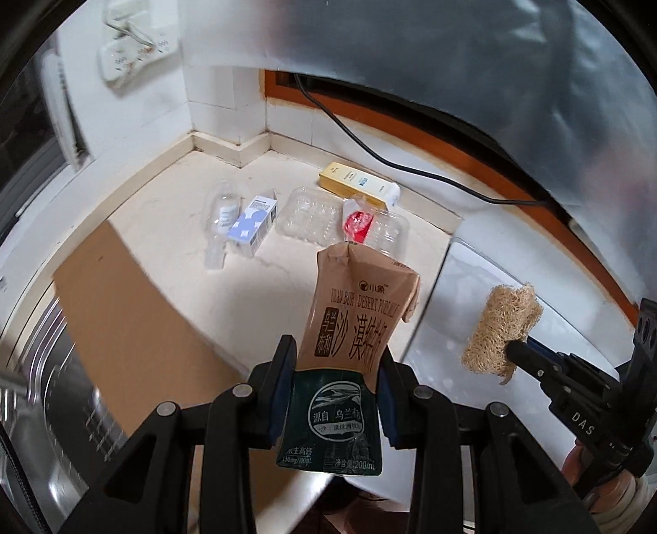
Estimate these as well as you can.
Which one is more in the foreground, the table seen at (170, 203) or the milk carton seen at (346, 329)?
milk carton
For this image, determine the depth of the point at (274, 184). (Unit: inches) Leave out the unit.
16.7
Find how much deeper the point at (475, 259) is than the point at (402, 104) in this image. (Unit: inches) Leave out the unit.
4.2
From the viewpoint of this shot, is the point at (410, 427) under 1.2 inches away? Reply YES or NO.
NO.
